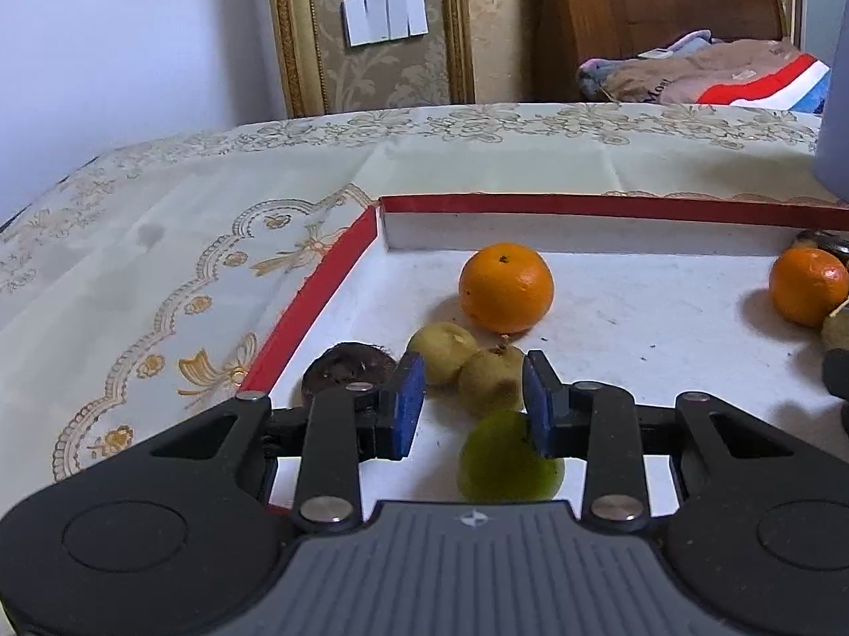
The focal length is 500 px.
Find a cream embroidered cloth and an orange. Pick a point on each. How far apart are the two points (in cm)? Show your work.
Cream embroidered cloth: at (133, 295), depth ≈ 26.8 cm
Orange: at (504, 283), depth ≈ 21.3 cm
Difference in the image plane ≈ 23.5 cm
Depth difference = 26.8 − 21.3 = 5.5 cm
Straight-line distance = √(difference in the image plane² + depth difference²) = √(23.5² + 5.5²) = 24.1 cm
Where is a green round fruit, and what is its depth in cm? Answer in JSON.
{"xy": [501, 468], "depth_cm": 12.3}
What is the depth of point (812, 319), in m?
0.197
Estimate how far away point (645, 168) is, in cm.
38.6
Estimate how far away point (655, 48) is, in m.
1.285
